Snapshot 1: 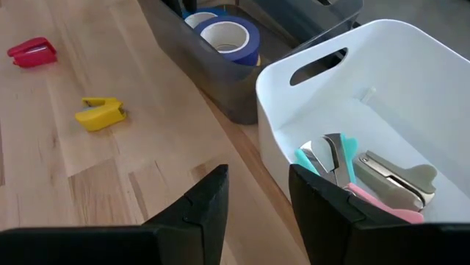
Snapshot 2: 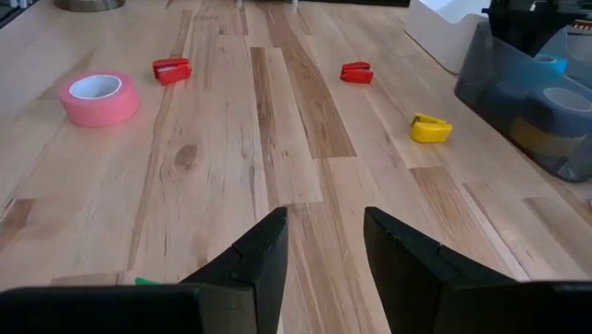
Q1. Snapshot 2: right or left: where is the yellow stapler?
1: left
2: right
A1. 2: right

